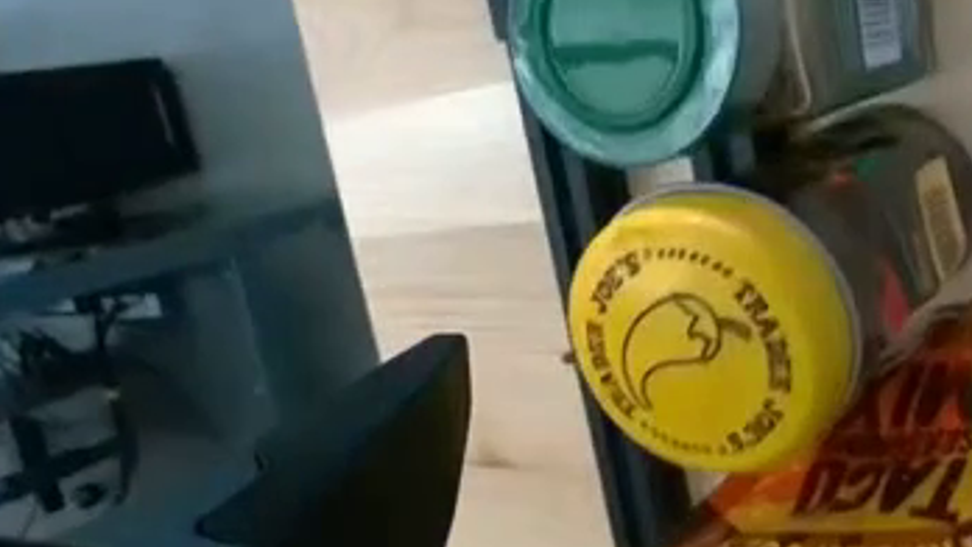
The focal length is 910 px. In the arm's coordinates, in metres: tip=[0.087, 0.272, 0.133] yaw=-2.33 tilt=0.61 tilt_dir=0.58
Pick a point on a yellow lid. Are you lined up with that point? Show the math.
Yellow lid: at (713, 327)
Spot straight below the gripper: (830, 299)
Offset right in the image ≈ -0.015 m
Offset up in the image ≈ -0.005 m
Image right, in the arm's axes = (cos(yaw), sin(yaw)) = (cos(-2.33), sin(-2.33)) = (-0.688, -0.725)
Image up, in the arm's axes = (-sin(yaw), cos(yaw)) = (0.725, -0.688)
Move = offset right · image right + offset up · image up = -0.015 · (-0.688, -0.725) + (-0.005) · (0.725, -0.688) = (0.007, 0.014) m
Goal = tip + move = (0.087, 0.272) + (0.007, 0.014) = (0.094, 0.286) m
Distance to move = √(0.007² + 0.014²) = 0.016 m
Lined up (within 0.02 m)? 0.016 < 0.02, so yes
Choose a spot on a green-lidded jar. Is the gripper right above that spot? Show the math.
Green-lidded jar: at (708, 9)
Spot straight below the gripper: (830, 299)
Offset right in the image ≈ -0.017 m
Offset up in the image ≈ 0.044 m
Image right, in the arm's axes = (cos(yaw), sin(yaw)) = (cos(-2.33), sin(-2.33)) = (-0.688, -0.725)
Image up, in the arm's axes = (-sin(yaw), cos(yaw)) = (0.725, -0.688)
Move = offset right · image right + offset up · image up = -0.017 · (-0.688, -0.725) + 0.044 · (0.725, -0.688) = (0.044, -0.018) m
Goal = tip + move = (0.087, 0.272) + (0.044, -0.018) = (0.131, 0.254) m
Distance to move = √(0.044² + (-0.018)²) = 0.048 m
Lined up (within 0.02 m)? 0.048 ≥ 0.02, so no
